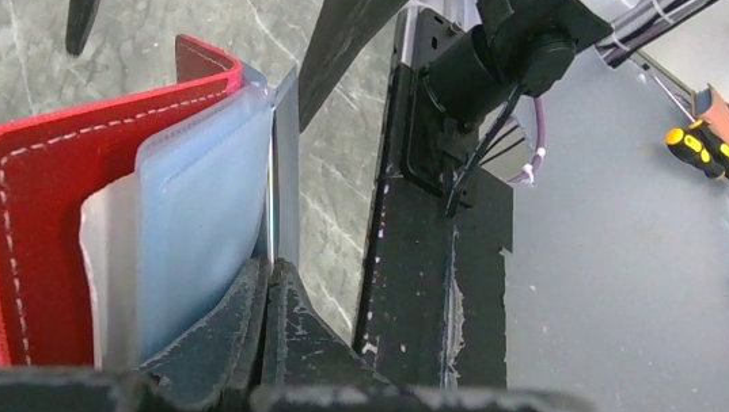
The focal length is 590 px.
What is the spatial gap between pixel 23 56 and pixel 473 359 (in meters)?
0.333

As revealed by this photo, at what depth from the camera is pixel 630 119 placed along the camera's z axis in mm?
724

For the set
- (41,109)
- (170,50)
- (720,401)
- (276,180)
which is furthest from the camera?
(720,401)

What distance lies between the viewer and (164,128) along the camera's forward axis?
10.7 centimetres

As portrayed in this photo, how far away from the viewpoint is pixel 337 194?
0.399m

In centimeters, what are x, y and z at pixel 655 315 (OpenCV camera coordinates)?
(26.2, 9.9, 56.4)

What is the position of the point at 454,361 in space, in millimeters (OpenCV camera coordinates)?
(56, 100, 388)

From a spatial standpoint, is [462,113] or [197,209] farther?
[462,113]

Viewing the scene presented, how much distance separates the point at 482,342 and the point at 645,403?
18.0cm

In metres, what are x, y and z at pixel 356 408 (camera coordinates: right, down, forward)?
(-0.001, 0.011, 0.033)

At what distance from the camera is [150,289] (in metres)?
0.097

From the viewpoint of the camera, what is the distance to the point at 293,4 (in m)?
0.458

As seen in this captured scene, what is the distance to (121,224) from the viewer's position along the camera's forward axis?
95mm

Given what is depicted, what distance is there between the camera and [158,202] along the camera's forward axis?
0.308 ft

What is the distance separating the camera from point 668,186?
0.705 m

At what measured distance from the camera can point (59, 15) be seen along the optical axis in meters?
0.327

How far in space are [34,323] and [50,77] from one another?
264 mm

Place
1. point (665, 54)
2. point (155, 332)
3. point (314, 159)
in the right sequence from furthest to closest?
point (665, 54), point (314, 159), point (155, 332)

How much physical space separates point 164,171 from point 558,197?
0.504 metres

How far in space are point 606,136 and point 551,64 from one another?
0.288 metres

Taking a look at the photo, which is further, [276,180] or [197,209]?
[276,180]

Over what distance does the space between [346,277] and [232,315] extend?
27.3cm

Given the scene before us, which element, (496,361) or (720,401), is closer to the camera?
(496,361)
